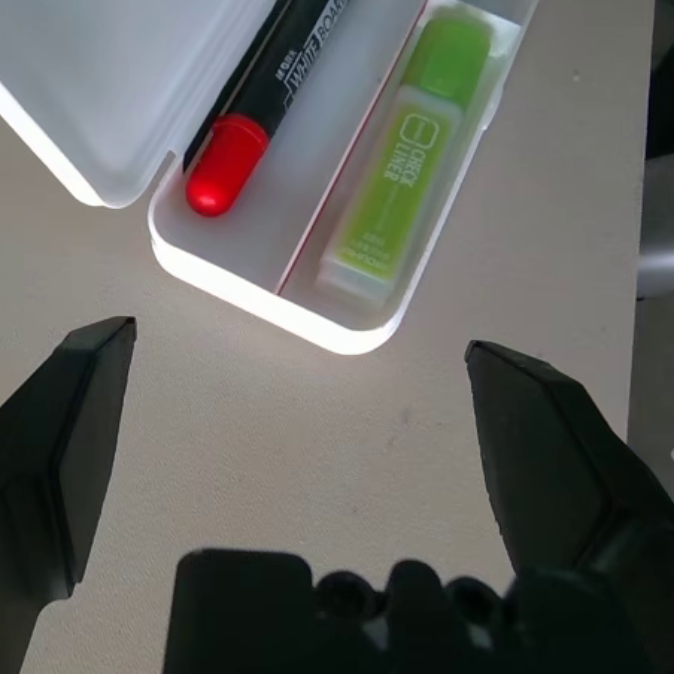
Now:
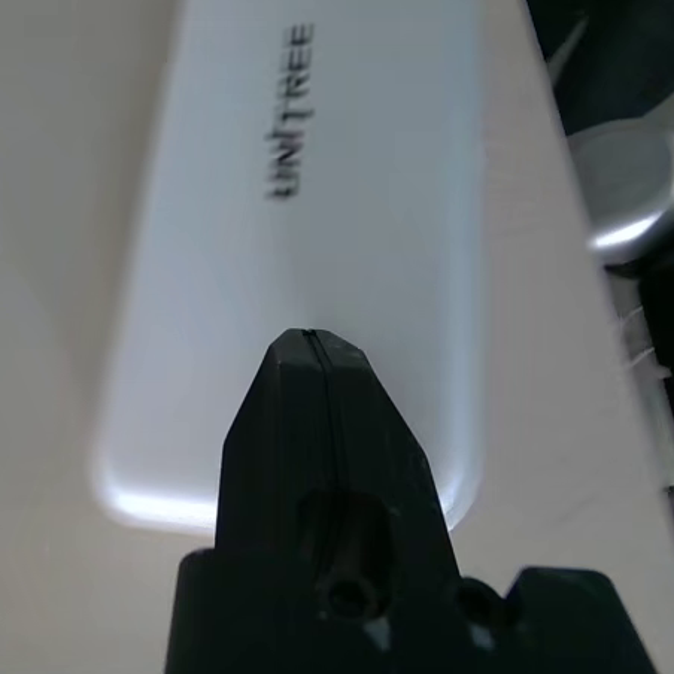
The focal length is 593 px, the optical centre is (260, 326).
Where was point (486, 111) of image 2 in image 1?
[572, 46]
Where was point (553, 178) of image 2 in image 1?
[616, 119]
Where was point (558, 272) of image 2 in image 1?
[586, 197]
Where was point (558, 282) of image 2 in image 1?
[582, 205]
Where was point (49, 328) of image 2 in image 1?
hidden
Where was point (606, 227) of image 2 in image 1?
out of view
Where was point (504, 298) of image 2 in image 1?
[524, 204]
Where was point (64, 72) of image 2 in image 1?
out of view
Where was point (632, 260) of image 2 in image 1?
out of view
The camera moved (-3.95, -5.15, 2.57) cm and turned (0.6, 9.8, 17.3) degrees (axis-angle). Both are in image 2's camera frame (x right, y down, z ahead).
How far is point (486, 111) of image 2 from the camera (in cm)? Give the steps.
Match in image 1: (572, 46)
Lens distortion: small
Corrected for the turn = (572, 46) rotated by (-0.6, -9.8, -17.3) degrees = (365, 9)
Parallax in x = 365 - 486 = -121 px
Pixels from centre = 365 - 260 = 105 px
Depth = (focal length × move right - pixels from centre × move ahead) / parallax = (593 × (-3.95) - 105 × 2.57) / (-121) = (-2342.35 - 269.85) / (-121) = -2612.2 / (-121) = 21.6 cm
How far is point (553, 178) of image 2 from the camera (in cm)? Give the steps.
Match in image 1: (616, 119)
Lens distortion: small
Corrected for the turn = (616, 119) rotated by (-0.6, -9.8, -17.3) degrees = (422, 66)
Parallax in x = 422 - 553 = -131 px
Pixels from centre = 422 - 260 = 162 px
Depth = (focal length × move right - pixels from centre × move ahead) / parallax = (593 × (-3.95) - 162 × 2.57) / (-131) = (-2342.35 - 416.34) / (-131) = -2758.69 / (-131) = 21.1 cm
